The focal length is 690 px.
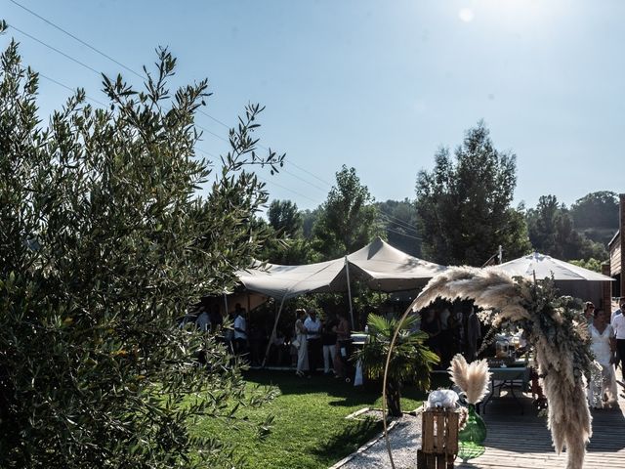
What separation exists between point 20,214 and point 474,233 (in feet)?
117

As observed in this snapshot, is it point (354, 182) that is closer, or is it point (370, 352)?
point (370, 352)

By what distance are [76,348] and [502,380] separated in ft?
39.0

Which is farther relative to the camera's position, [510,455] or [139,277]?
[510,455]

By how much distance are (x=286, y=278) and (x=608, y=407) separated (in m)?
10.0

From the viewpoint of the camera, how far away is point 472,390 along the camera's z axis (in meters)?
8.20

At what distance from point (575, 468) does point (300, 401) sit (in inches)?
324

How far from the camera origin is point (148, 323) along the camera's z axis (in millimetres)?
3400

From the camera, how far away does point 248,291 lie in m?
23.1

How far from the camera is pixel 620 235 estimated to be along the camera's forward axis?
80.8ft

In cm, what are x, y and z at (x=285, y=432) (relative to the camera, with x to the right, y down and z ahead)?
(-40, 296, 1026)

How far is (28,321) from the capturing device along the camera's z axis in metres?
2.93

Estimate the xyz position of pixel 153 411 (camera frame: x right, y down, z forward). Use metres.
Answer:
(-0.76, 0.85, 3.29)

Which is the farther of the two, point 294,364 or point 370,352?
point 294,364

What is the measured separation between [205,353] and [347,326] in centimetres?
1358

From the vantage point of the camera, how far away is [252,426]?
12.3ft

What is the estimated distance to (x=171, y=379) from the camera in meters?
3.65

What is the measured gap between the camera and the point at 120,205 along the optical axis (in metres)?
3.39

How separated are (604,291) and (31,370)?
27.5m

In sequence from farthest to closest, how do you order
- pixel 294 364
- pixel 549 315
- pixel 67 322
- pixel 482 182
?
1. pixel 482 182
2. pixel 294 364
3. pixel 549 315
4. pixel 67 322

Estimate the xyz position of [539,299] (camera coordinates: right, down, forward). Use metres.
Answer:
(1.89, 0.54, 5.73)

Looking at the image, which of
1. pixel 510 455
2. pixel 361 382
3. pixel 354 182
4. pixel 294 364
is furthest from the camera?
pixel 354 182

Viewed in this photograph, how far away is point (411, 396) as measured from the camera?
1401cm
